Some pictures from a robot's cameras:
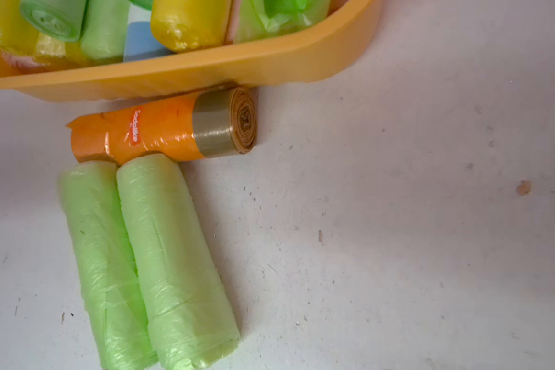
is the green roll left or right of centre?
left
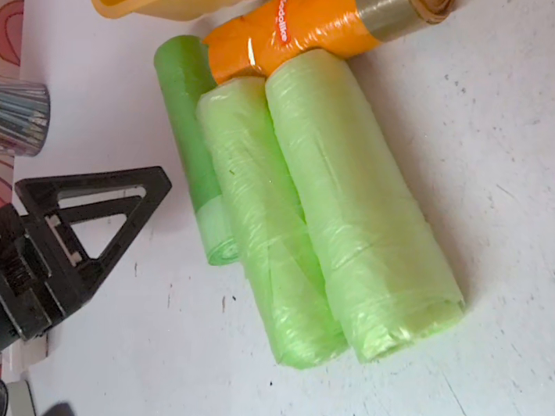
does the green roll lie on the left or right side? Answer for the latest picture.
right
